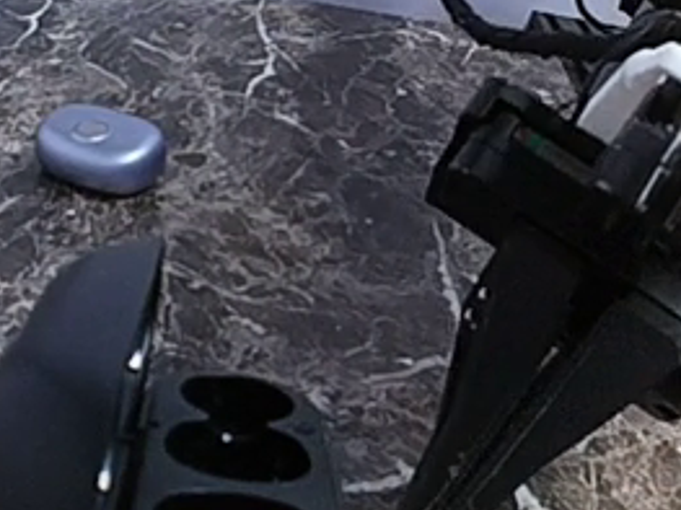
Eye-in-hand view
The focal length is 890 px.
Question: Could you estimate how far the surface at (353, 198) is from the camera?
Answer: ~43.2cm.

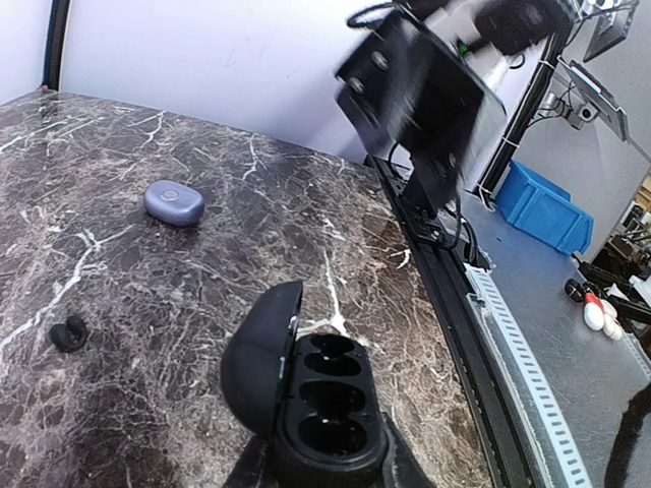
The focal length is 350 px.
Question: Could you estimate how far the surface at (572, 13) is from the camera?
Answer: ~10.7cm.

